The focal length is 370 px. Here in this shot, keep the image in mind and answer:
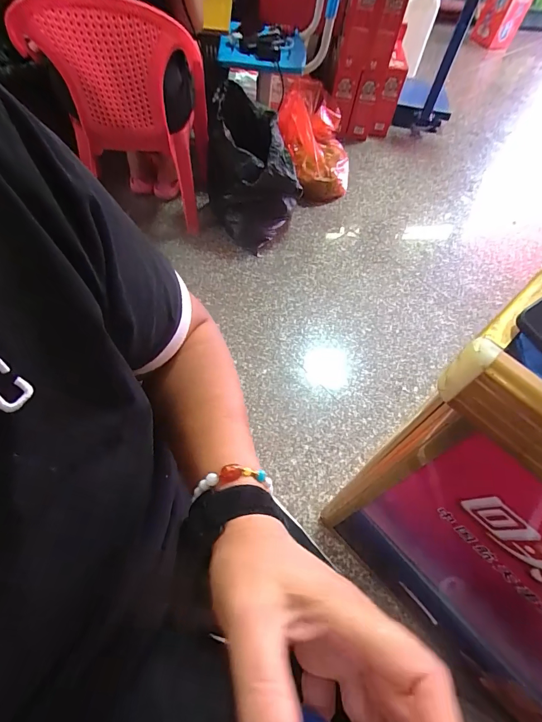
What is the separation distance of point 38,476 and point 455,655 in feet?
2.765

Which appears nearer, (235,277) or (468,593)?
(468,593)

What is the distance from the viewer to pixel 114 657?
304 mm

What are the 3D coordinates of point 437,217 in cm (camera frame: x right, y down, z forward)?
(66.8, -57.7, 147.4)

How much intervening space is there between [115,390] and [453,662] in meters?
0.861

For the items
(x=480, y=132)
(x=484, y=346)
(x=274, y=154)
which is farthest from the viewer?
(x=480, y=132)

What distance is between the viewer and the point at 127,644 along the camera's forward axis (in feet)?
1.014

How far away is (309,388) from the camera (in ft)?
3.421

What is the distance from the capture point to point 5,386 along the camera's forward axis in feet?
0.562

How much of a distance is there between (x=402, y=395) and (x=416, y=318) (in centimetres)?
29.0

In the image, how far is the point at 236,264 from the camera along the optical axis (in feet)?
4.035

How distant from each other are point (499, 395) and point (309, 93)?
1592mm

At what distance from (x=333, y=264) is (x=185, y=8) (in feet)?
2.542

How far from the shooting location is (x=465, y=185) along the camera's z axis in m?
1.548

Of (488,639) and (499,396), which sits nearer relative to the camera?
(499,396)

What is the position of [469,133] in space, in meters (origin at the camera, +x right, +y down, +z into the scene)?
(0.935, -1.071, 1.726)

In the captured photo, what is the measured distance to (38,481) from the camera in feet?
0.611

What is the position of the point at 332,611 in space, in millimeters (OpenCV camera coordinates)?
(30, 121, 177)

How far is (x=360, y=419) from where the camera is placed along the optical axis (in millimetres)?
1012

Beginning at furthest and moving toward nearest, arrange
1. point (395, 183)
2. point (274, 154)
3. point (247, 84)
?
point (395, 183) → point (247, 84) → point (274, 154)

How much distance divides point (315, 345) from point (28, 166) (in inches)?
38.82

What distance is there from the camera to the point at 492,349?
0.282m

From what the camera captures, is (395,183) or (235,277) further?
(395,183)
